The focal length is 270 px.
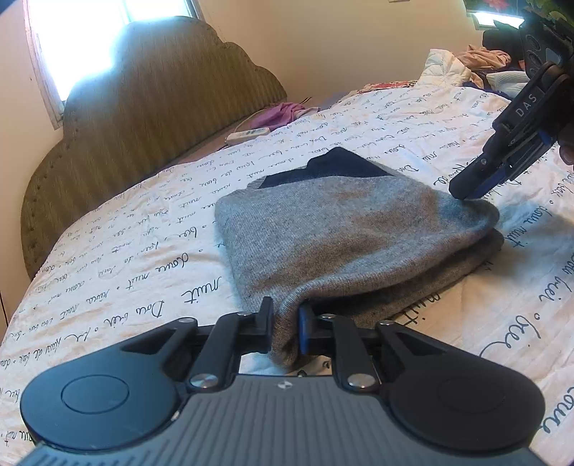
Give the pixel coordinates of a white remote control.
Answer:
(248, 135)

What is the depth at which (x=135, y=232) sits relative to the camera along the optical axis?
420mm

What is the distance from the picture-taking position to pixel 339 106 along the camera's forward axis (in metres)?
0.747

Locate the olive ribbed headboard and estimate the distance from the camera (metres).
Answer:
[150, 118], 0.976 metres

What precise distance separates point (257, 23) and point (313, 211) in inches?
91.03

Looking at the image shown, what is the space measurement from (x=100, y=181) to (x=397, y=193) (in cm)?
99.8

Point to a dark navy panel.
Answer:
(340, 165)

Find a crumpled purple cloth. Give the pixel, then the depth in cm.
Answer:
(280, 112), 94.4 cm

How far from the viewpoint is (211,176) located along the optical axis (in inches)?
21.15

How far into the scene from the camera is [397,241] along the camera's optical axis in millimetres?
170

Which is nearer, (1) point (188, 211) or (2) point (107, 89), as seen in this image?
(1) point (188, 211)

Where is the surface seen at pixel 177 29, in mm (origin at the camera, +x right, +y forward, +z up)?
(-563, 1007, 1140)

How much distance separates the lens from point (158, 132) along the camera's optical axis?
102.0 centimetres

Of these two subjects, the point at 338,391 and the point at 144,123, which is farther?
the point at 144,123

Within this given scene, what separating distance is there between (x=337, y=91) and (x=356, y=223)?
202.4 centimetres

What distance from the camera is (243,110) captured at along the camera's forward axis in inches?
60.06

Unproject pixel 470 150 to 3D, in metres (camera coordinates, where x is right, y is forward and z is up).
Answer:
(0.282, 0.313, 0.139)

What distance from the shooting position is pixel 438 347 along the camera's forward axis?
7.3 cm

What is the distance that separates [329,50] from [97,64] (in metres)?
1.632

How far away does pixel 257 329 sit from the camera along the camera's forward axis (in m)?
0.100

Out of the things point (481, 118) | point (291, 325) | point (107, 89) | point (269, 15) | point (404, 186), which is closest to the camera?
point (291, 325)
